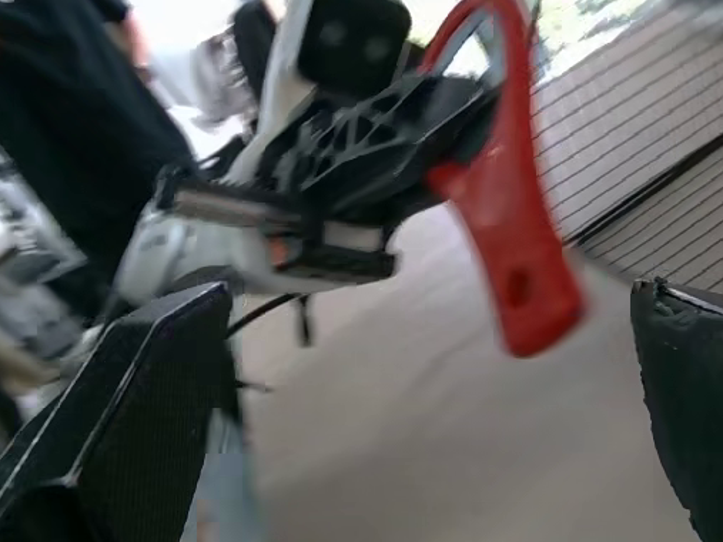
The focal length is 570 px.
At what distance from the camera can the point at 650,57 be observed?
527mm

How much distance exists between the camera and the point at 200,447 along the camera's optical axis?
0.09 m

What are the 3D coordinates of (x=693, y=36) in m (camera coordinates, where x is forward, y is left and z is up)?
(0.514, -0.315, 0.223)

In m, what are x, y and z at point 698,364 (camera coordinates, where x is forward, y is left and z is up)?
(0.078, -0.047, -0.013)

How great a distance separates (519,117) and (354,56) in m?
0.12

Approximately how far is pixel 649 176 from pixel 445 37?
0.936 ft

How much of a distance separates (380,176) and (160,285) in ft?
0.58

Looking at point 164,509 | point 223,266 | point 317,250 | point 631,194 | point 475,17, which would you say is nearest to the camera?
point 164,509

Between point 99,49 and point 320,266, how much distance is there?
999 mm

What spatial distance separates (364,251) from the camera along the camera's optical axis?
0.19m

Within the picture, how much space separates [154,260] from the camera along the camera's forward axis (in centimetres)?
29.1

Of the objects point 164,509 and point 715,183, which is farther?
point 715,183

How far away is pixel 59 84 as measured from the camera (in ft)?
3.09

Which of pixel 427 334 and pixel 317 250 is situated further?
pixel 427 334

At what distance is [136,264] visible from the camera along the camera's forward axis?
299 mm

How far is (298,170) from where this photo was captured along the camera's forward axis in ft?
0.60

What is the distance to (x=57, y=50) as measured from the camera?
947 mm

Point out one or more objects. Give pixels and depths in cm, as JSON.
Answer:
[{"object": "red handle", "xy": [515, 226], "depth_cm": 10.7}]
